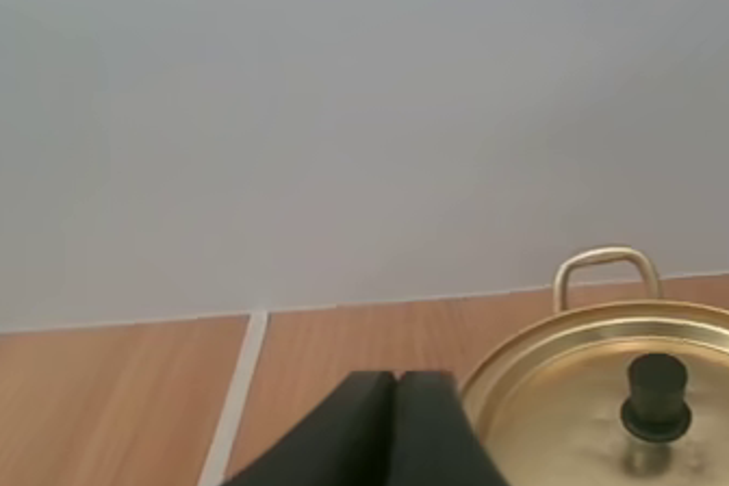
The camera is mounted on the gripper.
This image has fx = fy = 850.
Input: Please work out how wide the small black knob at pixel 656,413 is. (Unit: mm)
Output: Looks like 21 millimetres.
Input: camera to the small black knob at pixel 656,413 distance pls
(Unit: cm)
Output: Around 32.6 centimetres.
